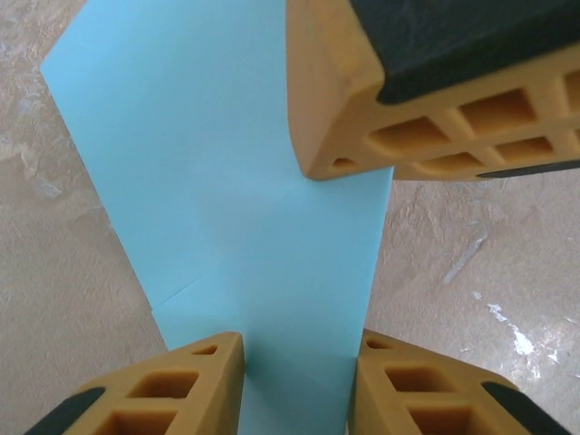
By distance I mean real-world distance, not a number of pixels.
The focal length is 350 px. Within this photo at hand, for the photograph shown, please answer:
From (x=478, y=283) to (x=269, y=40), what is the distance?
103 millimetres

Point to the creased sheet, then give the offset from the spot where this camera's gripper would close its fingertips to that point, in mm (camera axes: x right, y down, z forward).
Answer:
(236, 163), offset (-15, -49, 5)

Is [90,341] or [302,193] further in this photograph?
[90,341]

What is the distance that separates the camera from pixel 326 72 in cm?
4.6

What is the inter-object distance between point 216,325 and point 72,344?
5.5 centimetres

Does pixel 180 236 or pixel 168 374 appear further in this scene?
pixel 180 236

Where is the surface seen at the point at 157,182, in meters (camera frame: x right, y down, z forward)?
(-0.043, -0.011, 0.117)

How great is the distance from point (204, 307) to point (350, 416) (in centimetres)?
5.1

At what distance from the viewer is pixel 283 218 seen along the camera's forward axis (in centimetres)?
8.9

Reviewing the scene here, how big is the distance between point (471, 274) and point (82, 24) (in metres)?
0.172

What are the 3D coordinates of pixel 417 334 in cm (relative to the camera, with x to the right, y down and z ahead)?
(4.4, 4.0, 11.7)

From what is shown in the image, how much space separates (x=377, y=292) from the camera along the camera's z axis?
0.121 metres

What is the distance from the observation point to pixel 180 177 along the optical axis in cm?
11.1

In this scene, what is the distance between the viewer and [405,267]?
12.3 centimetres

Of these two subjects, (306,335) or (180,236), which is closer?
(306,335)

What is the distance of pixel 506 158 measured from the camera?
6.0 cm

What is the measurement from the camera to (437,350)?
0.115 meters

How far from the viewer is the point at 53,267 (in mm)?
126
